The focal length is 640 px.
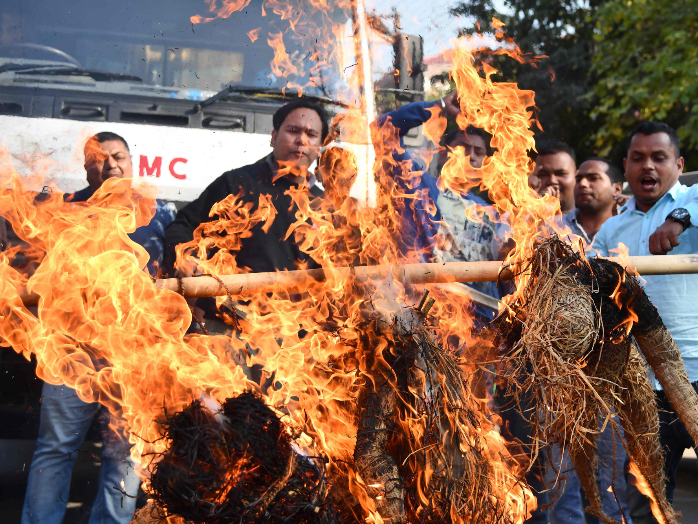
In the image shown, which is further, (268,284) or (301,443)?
(268,284)

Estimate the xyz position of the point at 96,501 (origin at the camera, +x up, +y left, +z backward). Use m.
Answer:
(-1.28, 1.35, -3.45)

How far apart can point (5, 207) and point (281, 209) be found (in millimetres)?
1398

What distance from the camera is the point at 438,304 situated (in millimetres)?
3186

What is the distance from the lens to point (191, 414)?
86.6 inches

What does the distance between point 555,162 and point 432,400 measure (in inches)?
106

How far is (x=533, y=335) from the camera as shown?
254cm

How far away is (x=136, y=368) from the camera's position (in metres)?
2.66

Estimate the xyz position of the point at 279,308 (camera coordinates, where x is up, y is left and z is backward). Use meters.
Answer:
(-0.22, 0.32, -3.00)

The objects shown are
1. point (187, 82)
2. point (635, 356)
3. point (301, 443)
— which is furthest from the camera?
point (187, 82)

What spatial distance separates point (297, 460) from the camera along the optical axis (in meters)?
2.22

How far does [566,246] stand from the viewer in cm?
276

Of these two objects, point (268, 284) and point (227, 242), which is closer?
point (268, 284)

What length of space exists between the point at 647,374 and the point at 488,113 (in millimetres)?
1597

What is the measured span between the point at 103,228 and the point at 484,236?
222cm

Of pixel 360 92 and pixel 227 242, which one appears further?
pixel 360 92

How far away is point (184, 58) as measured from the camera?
160 inches

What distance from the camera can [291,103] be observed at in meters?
3.80

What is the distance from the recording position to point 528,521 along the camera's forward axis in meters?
3.73

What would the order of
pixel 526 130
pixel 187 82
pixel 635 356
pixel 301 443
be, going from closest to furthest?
pixel 301 443, pixel 635 356, pixel 526 130, pixel 187 82

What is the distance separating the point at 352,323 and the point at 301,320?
38 cm

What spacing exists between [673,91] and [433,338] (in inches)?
348

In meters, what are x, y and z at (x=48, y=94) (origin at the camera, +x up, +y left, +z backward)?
(0.98, 1.76, -3.79)
